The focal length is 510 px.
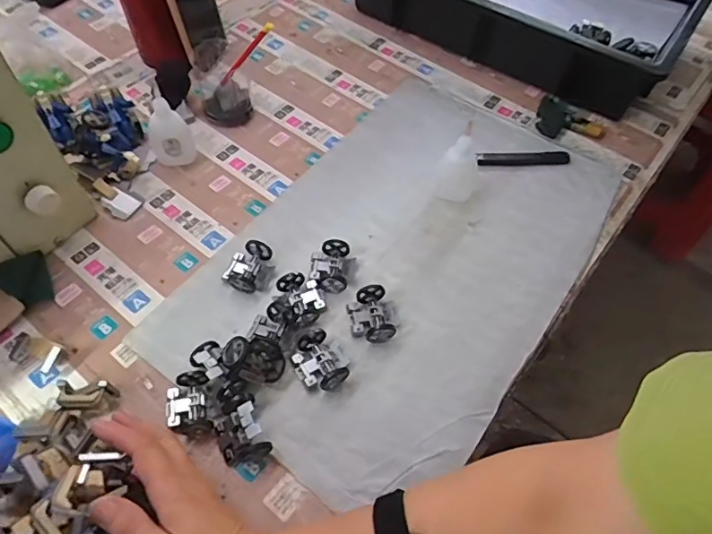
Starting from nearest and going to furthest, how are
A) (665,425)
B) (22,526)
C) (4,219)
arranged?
(665,425)
(22,526)
(4,219)

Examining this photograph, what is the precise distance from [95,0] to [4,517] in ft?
2.360

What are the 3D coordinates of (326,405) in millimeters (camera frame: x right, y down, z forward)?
(-25, 118, 429)

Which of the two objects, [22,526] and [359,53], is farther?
[359,53]

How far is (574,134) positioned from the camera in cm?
61.7

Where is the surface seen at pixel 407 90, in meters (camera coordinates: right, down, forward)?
(0.068, -0.234, 0.671)

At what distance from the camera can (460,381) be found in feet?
1.466

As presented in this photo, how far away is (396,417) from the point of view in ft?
1.398

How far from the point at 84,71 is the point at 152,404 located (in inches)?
18.95

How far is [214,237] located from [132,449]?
0.248 m

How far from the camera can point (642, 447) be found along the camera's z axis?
0.246 metres

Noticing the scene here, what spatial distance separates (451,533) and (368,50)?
619 mm

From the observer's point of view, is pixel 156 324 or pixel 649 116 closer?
pixel 156 324

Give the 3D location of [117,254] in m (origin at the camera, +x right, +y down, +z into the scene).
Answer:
(-0.239, -0.012, 0.507)

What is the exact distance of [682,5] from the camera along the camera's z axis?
0.724m

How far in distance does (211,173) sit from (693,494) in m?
0.514

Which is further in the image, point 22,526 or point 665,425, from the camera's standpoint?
point 22,526

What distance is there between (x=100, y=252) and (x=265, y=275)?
171 millimetres

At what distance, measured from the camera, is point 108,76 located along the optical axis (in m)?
0.659

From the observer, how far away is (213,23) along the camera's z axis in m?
0.678

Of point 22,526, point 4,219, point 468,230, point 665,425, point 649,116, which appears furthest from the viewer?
point 649,116

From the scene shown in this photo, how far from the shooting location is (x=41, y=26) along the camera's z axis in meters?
0.713

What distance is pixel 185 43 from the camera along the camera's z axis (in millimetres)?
619
